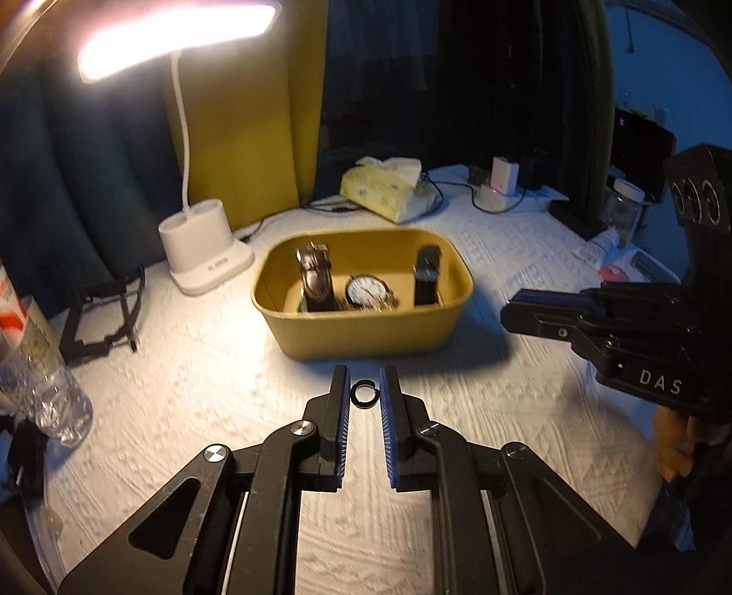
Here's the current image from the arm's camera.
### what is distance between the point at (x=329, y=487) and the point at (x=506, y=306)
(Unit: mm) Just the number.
127

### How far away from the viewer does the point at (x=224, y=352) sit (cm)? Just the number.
22.3

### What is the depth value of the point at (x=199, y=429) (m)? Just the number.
0.164

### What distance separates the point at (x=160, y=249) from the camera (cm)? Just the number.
33.4

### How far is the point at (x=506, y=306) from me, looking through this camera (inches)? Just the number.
5.7

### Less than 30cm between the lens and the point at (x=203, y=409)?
Yes.

